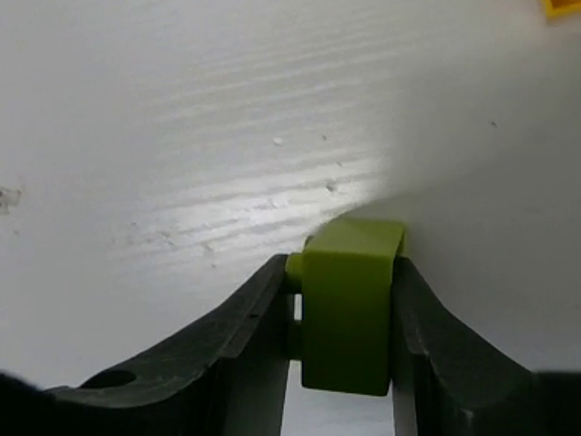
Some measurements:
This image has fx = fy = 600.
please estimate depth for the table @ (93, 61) That's 6.6 in.
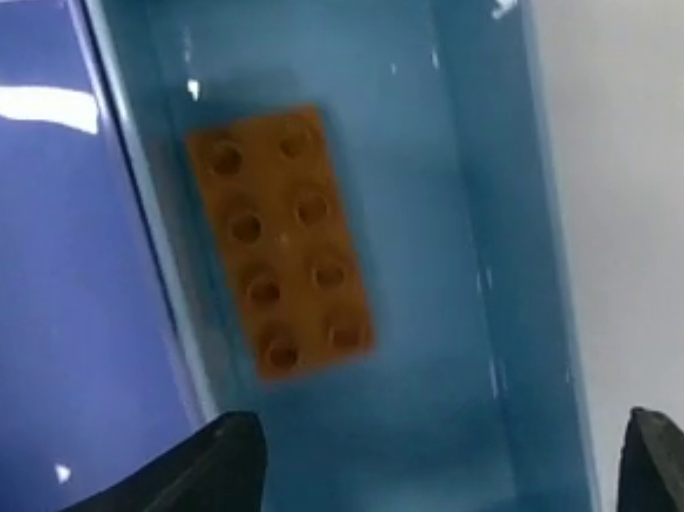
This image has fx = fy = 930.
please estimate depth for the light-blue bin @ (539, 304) That's 7.7 in.
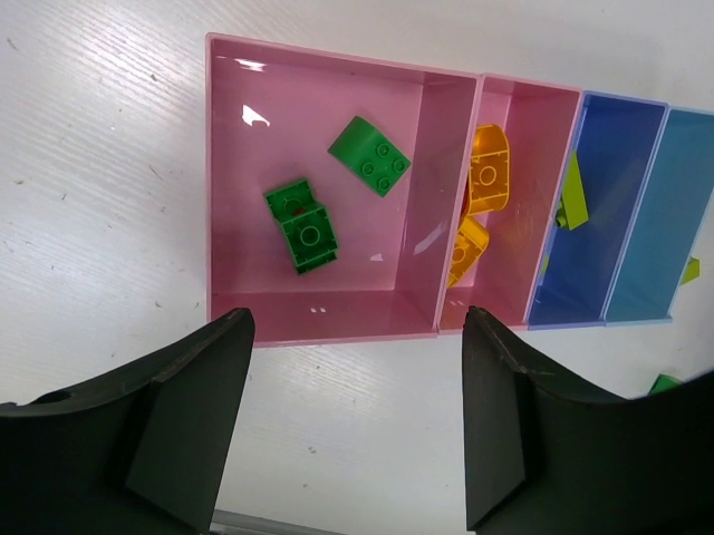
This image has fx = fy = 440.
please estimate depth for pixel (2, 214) That's 10.3 in.
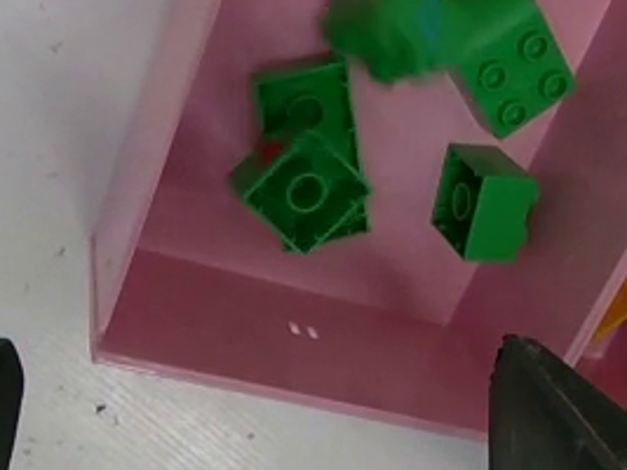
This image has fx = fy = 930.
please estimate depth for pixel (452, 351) That's 13.7 in.
